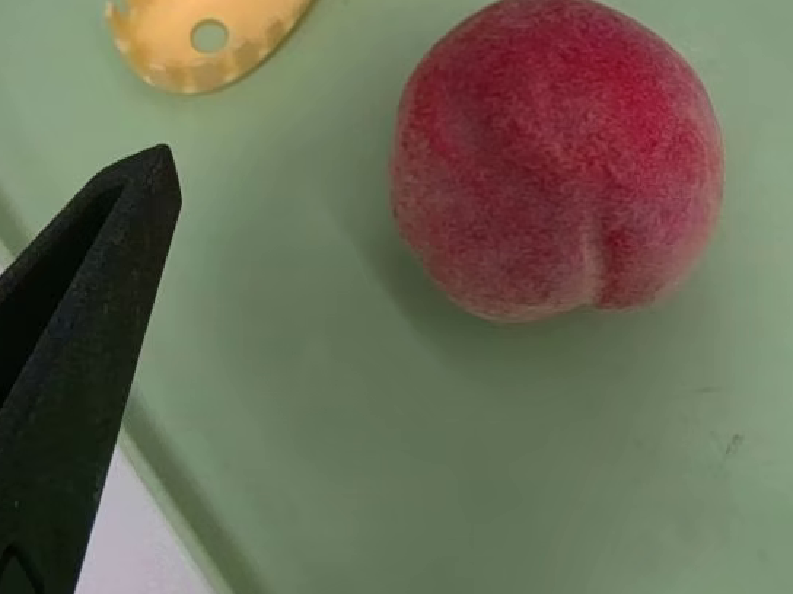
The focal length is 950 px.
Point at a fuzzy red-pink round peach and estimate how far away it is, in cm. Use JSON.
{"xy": [559, 153], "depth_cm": 17.2}
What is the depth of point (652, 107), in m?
0.18
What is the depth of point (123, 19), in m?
0.24
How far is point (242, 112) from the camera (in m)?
0.24
